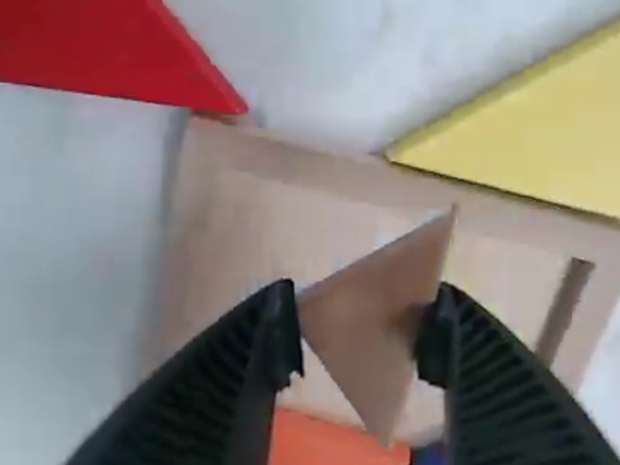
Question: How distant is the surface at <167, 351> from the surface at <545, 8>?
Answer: around 13.7 cm

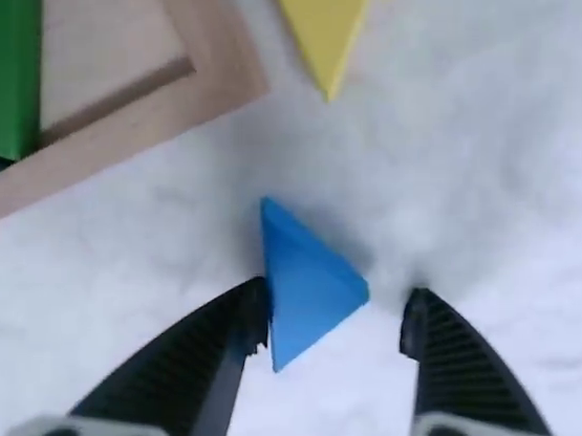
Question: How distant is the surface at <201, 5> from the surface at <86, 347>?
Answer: around 10.2 cm

